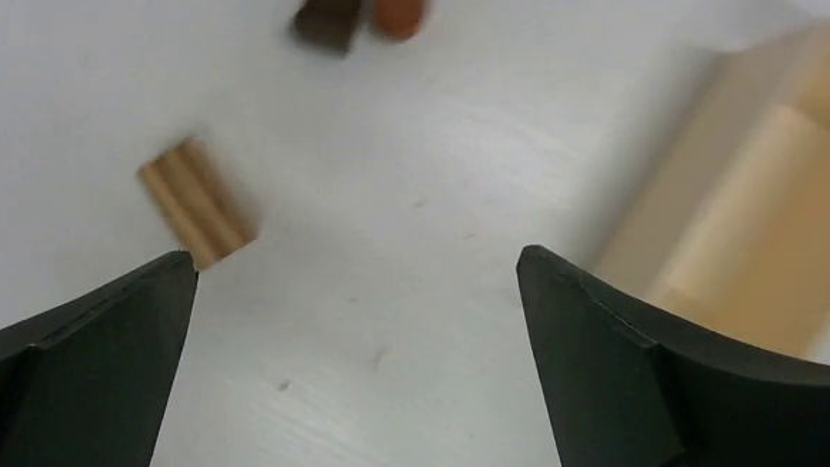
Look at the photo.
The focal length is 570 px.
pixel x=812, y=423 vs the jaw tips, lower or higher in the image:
Lower
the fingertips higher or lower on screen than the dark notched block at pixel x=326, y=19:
Lower
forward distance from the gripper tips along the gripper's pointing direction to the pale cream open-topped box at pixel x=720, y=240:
92 mm
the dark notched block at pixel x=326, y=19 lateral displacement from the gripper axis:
Left by 18 mm
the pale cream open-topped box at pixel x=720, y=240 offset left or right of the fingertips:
Right by 194 mm
